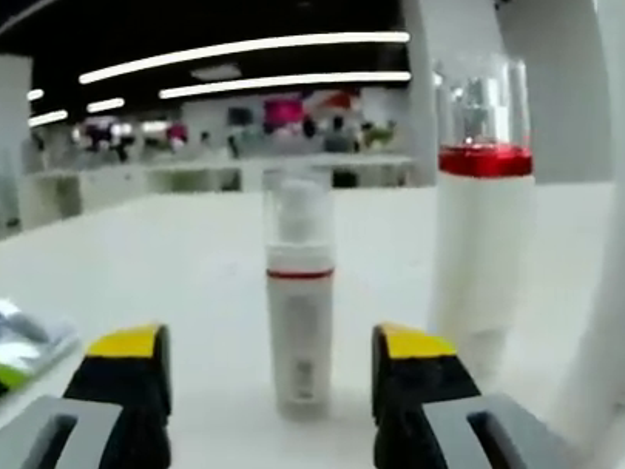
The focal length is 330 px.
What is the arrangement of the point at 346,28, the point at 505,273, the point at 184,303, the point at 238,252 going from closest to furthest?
1. the point at 505,273
2. the point at 184,303
3. the point at 238,252
4. the point at 346,28

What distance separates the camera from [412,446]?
2.41 inches

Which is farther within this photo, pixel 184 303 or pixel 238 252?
pixel 238 252

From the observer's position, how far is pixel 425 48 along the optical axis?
2.183m

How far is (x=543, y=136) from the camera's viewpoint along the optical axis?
7.596 feet

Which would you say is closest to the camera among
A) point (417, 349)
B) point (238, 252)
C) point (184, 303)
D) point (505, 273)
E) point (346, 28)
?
point (417, 349)

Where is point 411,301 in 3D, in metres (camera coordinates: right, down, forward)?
(0.086, 0.060, 0.274)

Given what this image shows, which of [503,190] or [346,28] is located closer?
[503,190]

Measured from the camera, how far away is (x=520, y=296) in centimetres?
25.3

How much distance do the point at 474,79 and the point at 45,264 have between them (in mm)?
475

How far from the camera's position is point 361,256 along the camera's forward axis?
384 mm

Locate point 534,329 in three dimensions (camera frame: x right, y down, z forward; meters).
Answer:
(0.171, 0.079, 0.203)

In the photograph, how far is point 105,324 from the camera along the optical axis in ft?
0.731

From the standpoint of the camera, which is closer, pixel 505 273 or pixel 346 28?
pixel 505 273

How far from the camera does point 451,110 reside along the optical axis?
0.116 meters

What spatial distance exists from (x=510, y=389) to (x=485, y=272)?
98 millimetres

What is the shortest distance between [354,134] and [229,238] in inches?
150.38

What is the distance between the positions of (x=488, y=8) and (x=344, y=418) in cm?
297.8

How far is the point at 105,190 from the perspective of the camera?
229.8cm

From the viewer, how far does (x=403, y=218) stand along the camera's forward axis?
0.554 metres

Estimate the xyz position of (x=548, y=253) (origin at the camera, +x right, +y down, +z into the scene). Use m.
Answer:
(0.297, 0.036, 0.334)

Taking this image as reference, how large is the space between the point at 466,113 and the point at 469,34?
2713 millimetres

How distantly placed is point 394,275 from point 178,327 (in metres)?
0.211
